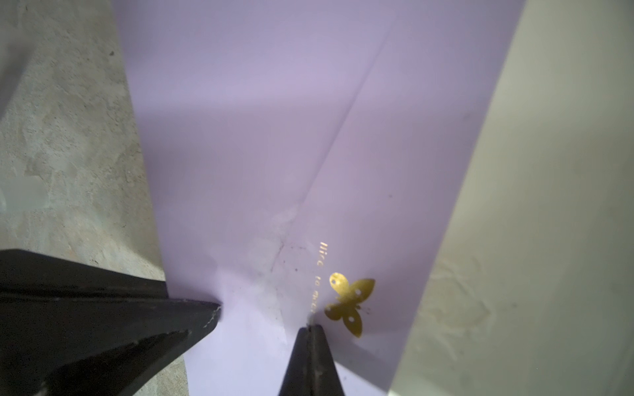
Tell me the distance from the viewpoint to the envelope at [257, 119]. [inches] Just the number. 3.2
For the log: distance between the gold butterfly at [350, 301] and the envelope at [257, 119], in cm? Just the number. 7.4
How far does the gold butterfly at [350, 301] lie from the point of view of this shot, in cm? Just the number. 8.8
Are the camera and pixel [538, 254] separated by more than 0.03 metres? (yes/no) Yes
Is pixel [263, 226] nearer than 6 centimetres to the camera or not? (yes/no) No
